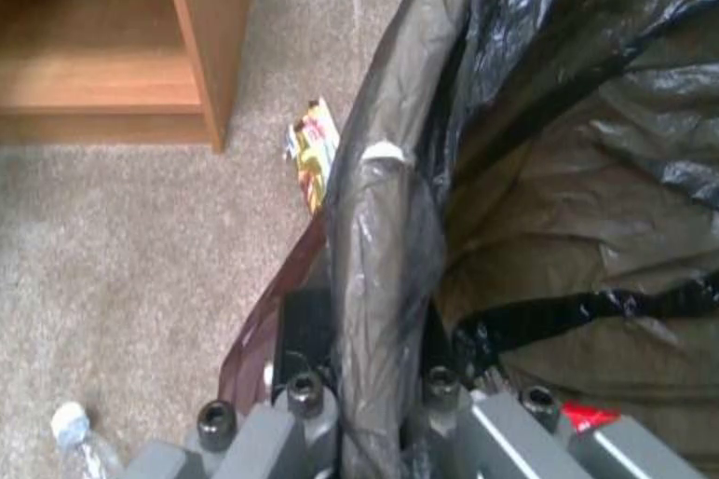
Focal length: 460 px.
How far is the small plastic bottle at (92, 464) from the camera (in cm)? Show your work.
Actual size: about 6.6 cm
Edges: (62, 469), (119, 461)
Size in pixels = sqrt((119 - 62)^2 + (469 - 461)^2) = 58 px
Depth = focal length * actual size / size in pixels = 460 * 6.6 / 58 = 52.3 cm
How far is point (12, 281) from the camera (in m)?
0.61
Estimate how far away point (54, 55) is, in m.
0.68
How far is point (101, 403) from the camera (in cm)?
53.7
